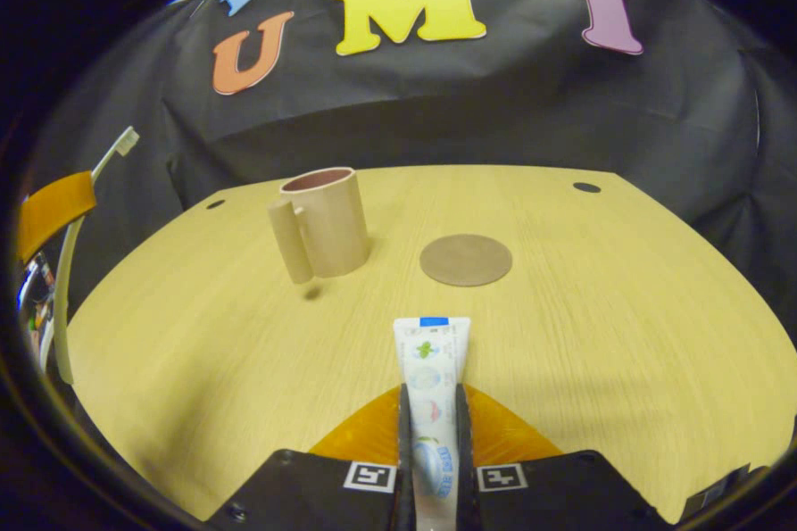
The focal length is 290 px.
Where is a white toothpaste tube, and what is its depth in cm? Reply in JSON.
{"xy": [431, 363], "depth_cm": 14.5}
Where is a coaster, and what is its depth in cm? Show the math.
Position in the image: (466, 260)
Opposite edges: (419, 260), (512, 260)
Size in the image = 512 - 419 = 93 px
True size: about 9.0 cm
Distance from the camera = focal length * true size / size in the image = 290 * 9.0 / 93 = 28.1 cm
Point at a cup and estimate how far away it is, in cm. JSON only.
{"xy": [323, 224], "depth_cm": 23.1}
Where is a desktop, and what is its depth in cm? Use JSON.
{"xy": [625, 322], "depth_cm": 19.1}
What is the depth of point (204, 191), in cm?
69.8
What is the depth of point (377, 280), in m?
0.257
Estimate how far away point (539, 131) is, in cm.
50.4
